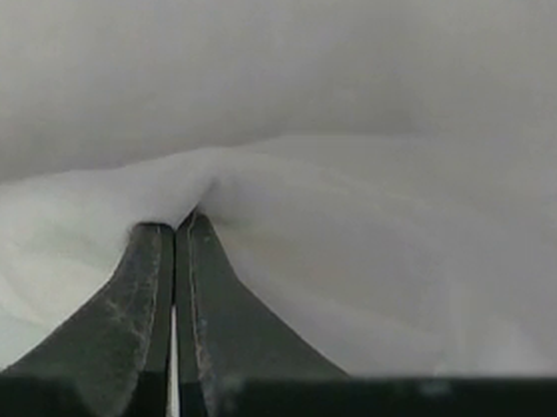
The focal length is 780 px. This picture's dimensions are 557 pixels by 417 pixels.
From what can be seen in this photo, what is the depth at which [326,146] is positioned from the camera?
0.34 metres

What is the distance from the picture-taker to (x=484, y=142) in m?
0.33

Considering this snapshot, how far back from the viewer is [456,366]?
12.79 inches

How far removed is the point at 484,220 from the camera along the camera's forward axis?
0.33 m

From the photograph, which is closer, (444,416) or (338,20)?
(444,416)

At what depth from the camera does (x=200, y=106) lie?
349 millimetres

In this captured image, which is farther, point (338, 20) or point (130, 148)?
point (130, 148)

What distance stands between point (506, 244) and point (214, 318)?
0.26 m

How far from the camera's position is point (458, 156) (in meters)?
0.33

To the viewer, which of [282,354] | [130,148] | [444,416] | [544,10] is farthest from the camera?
[130,148]

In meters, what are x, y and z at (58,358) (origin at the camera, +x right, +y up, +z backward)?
(-0.023, -0.016, -0.081)

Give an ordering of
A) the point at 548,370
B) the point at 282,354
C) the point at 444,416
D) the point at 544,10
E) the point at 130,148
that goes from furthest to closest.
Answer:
the point at 130,148 → the point at 548,370 → the point at 544,10 → the point at 282,354 → the point at 444,416

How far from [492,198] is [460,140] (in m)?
0.03

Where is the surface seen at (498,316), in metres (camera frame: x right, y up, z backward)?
(0.088, -0.042, -0.333)

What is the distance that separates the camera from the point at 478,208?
1.095ft

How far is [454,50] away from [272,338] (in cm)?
25.8

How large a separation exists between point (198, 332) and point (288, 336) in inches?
0.40

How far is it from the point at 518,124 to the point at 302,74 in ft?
0.29

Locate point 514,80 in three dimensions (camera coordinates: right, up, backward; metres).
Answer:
(0.094, 0.052, -0.322)

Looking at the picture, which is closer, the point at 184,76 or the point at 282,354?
the point at 282,354

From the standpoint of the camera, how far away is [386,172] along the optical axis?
0.34 metres

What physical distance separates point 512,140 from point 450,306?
72 millimetres

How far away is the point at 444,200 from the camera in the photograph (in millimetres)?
333
